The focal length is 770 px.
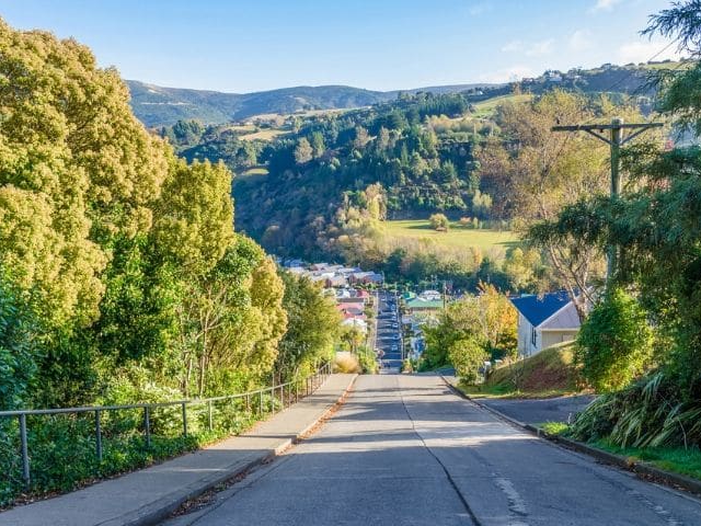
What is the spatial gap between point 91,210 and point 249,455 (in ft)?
23.4

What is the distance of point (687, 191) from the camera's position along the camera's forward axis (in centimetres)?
1082

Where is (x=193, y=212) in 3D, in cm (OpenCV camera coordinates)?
(-423, -137, 2089)

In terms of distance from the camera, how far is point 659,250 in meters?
13.2

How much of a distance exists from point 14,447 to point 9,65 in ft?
33.0

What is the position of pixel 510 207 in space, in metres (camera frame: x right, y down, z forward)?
(7.19, -2.48, 34.10)

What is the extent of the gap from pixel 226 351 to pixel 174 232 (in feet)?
33.6

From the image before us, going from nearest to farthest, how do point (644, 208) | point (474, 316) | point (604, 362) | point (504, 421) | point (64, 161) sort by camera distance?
point (644, 208)
point (64, 161)
point (604, 362)
point (504, 421)
point (474, 316)

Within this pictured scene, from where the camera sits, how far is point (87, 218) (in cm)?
1697

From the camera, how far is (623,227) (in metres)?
13.5

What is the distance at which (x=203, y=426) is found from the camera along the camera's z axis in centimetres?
1891

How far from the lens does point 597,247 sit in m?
14.9

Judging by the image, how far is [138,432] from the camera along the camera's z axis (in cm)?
1576

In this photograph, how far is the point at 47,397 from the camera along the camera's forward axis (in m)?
17.2

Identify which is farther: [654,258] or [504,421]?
[504,421]

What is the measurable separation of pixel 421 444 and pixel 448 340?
51014mm

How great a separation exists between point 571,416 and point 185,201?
1184 cm

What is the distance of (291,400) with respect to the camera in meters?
37.9

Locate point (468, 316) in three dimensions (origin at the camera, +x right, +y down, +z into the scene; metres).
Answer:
(10.02, 4.52, 64.82)

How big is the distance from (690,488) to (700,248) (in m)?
4.82

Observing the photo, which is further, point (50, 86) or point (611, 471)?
point (50, 86)

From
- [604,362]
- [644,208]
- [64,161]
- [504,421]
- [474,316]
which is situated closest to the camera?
[644,208]

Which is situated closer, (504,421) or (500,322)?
(504,421)
